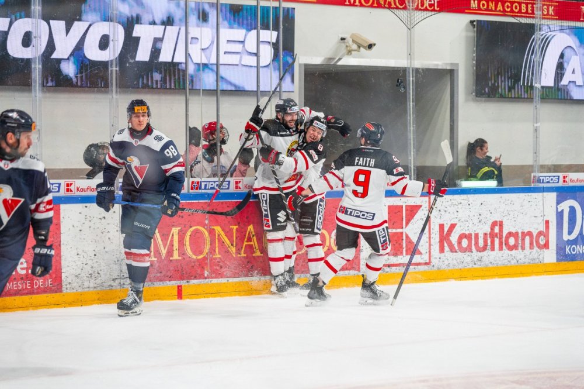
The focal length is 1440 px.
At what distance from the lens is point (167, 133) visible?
35.4 feet

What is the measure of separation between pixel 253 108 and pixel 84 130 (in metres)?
1.70

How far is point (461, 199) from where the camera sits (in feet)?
38.8

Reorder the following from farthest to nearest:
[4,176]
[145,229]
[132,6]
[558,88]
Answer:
[558,88] → [132,6] → [145,229] → [4,176]

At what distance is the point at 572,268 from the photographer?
492 inches

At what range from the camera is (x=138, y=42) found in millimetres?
11094

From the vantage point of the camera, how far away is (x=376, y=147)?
32.5 feet

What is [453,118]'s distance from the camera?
15086mm

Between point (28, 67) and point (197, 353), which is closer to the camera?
point (197, 353)

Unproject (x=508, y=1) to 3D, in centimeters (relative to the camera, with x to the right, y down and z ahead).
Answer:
(217, -193, 1441)

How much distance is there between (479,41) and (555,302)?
587 cm

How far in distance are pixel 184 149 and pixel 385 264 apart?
6.27 feet

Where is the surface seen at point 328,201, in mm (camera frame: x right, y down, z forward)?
(285, 55, 11219)

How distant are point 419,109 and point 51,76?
3958mm

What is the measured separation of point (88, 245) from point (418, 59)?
5.14m

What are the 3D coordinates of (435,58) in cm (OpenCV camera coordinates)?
(148, -140, 1475)

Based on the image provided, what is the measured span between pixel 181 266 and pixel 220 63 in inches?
79.4

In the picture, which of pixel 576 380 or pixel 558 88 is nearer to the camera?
pixel 576 380

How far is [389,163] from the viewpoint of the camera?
32.0 feet

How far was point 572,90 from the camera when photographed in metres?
13.1

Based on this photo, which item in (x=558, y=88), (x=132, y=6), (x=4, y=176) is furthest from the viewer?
(x=558, y=88)

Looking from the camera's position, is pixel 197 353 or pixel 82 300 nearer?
pixel 197 353

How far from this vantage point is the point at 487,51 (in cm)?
1512
